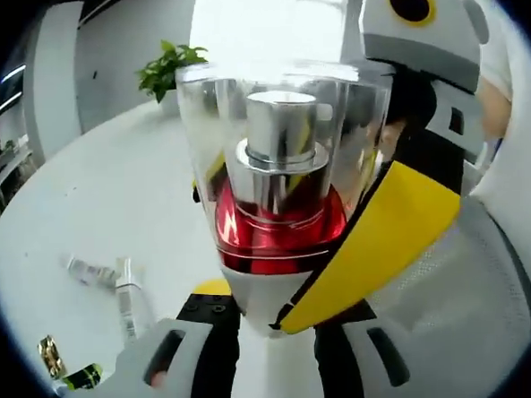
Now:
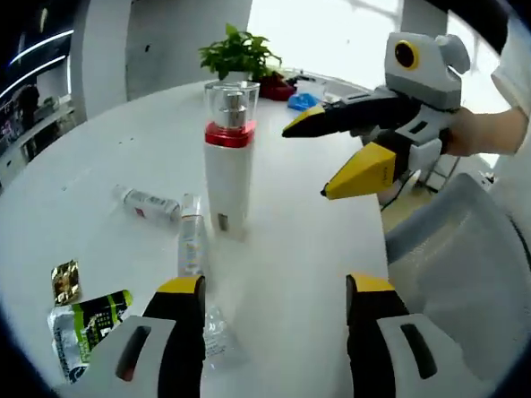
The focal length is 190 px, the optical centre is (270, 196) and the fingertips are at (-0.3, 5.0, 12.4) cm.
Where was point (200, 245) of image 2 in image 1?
[138, 319]
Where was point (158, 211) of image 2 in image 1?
[97, 282]
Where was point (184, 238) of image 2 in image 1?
[122, 312]
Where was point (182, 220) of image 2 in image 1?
[117, 291]
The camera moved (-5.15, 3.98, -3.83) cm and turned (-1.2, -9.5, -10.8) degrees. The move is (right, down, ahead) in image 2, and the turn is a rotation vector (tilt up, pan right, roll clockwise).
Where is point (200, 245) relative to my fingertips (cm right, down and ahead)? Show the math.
In image 1: (138, 319)
Lens distortion: too large to triangulate
Depth ≈ 17.8 cm
Right of the camera ≈ -7.1 cm
Down from the camera ≈ 4.9 cm
From the fingertips = (right, down, depth) - fingertips = (-7.1, 4.9, 17.8) - (-0.3, 5.0, 12.4) = (-6.8, -0.1, 5.4) cm
Would closing now pinch that exact spot? no
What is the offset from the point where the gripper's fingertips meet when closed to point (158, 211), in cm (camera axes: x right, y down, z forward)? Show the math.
In image 1: (97, 282)
Lens distortion: too large to triangulate
Depth ≈ 20.3 cm
Right of the camera ≈ -13.7 cm
Down from the camera ≈ 1.9 cm
From the fingertips = (right, down, depth) - fingertips = (-13.7, 1.9, 20.3) - (-0.3, 5.0, 12.4) = (-13.4, -3.1, 7.9) cm
Would closing now pinch that exact spot? no
